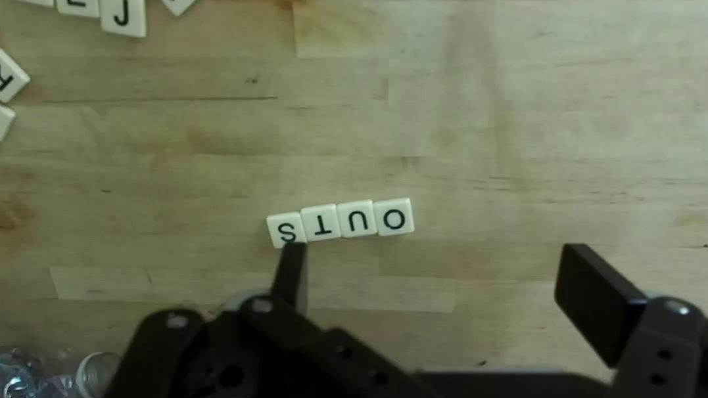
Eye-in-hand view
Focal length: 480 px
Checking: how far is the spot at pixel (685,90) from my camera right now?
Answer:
Roughly 21.7 centimeters.
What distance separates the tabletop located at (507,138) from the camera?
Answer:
Roughly 23.0 centimeters.
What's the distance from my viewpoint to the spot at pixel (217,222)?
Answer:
Roughly 25.5 centimeters.
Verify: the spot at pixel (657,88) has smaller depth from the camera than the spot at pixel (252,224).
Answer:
Yes.
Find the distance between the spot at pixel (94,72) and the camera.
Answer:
Roughly 22.3 centimeters.
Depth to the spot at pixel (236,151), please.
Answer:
Roughly 23.7 centimeters.
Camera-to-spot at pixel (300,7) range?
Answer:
Roughly 20.9 centimeters.
